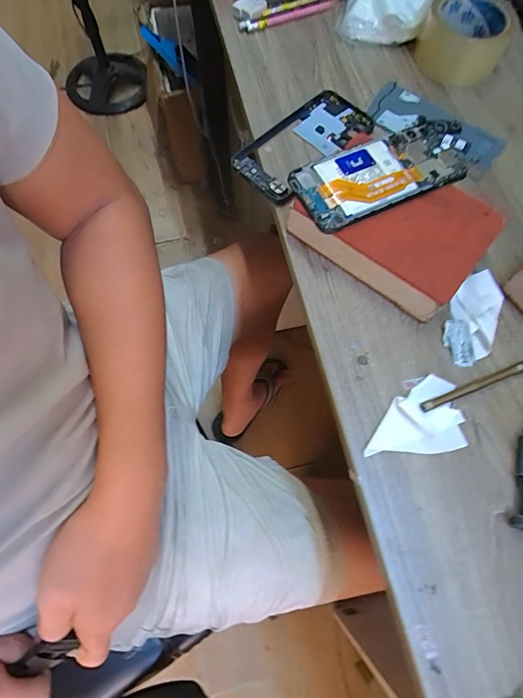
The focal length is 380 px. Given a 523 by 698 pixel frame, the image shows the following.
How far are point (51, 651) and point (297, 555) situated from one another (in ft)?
0.760

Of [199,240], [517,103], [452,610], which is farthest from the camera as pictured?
[199,240]

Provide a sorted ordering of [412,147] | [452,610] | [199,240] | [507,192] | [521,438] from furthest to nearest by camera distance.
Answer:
[199,240] > [507,192] > [412,147] > [521,438] > [452,610]

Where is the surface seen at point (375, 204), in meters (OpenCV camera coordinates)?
(0.099, -0.126, 0.336)

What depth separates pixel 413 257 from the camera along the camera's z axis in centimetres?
32.9

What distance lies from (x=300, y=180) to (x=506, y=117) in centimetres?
31.7

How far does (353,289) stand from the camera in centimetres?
35.9

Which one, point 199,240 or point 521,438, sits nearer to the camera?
point 521,438

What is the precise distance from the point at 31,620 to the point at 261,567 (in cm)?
20.8

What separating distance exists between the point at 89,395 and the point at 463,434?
1.015 ft

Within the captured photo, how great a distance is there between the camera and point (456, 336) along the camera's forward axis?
338 millimetres

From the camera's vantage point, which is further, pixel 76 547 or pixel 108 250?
pixel 108 250

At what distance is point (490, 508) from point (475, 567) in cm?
4.5

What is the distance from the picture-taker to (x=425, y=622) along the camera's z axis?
0.267 metres

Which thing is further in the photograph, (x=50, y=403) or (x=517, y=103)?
(x=517, y=103)

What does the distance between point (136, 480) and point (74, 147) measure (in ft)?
0.836

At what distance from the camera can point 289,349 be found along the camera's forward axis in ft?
3.567

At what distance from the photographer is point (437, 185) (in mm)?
349

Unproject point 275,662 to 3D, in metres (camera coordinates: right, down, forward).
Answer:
(0.032, 0.689, 0.847)

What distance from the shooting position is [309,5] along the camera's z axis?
48.0cm

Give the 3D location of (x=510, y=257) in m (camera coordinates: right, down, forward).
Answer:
(0.248, -0.091, 0.383)

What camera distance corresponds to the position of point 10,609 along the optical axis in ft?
0.928

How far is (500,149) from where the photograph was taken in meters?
0.414
